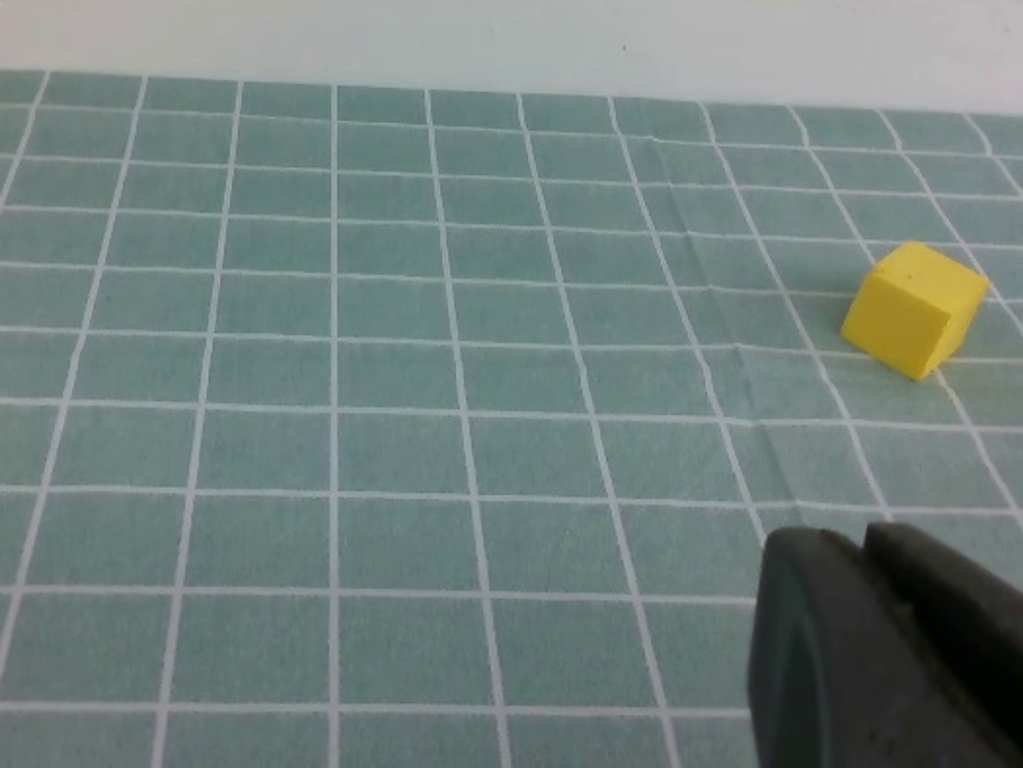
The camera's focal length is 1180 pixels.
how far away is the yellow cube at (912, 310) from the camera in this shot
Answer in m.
Roughly 0.463m.
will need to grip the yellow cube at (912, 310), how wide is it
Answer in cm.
roughly 4.3cm
